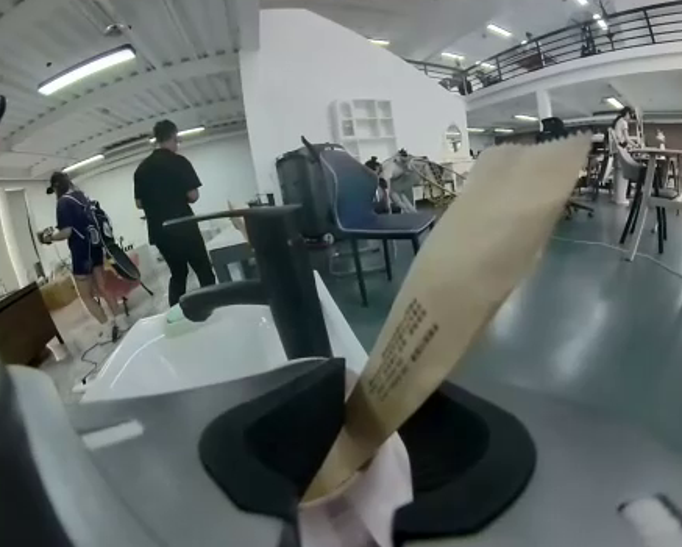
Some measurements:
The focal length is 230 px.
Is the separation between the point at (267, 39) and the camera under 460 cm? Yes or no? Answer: yes
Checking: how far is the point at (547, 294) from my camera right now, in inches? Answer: 37.5 in
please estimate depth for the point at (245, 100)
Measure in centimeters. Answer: 220.7 cm
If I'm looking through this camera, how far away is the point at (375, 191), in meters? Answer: 1.335 m
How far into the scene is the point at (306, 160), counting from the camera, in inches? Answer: 84.1 in
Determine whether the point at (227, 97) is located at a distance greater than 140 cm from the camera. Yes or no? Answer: yes
